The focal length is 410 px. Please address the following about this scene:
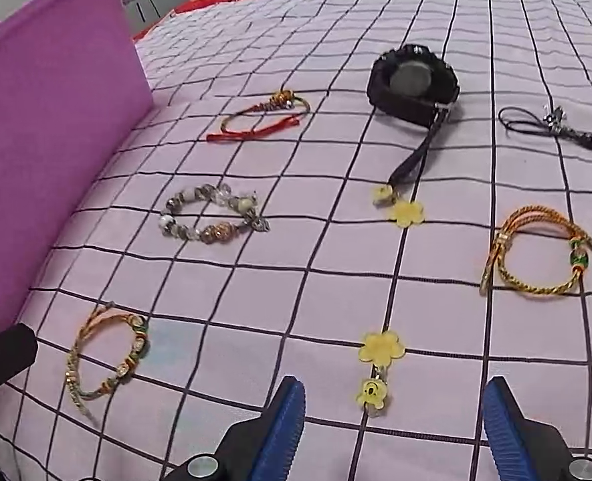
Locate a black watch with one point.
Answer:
[412, 89]

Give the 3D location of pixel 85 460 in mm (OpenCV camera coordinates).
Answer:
(-127, 114, 187)

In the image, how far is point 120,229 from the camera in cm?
29.2

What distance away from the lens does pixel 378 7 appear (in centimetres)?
49.3

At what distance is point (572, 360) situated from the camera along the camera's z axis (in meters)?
0.142

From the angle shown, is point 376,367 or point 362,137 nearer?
point 376,367

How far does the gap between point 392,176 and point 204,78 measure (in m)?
0.292

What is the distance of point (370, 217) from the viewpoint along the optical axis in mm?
234

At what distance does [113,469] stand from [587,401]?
0.234 metres

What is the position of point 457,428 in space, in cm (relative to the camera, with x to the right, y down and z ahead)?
(6.2, 7.5, 14.1)

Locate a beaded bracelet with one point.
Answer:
[215, 219]

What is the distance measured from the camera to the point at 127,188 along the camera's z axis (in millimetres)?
325

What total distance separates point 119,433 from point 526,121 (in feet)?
1.091

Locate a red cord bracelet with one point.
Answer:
(258, 119)

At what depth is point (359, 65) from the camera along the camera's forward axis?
37.0 centimetres

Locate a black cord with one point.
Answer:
(566, 129)

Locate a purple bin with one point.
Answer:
(11, 159)

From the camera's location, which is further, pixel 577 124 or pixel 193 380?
pixel 577 124

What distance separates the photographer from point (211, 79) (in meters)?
0.428

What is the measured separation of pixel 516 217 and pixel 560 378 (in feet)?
0.306

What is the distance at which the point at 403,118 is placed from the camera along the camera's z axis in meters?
0.285

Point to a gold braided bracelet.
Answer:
(539, 253)
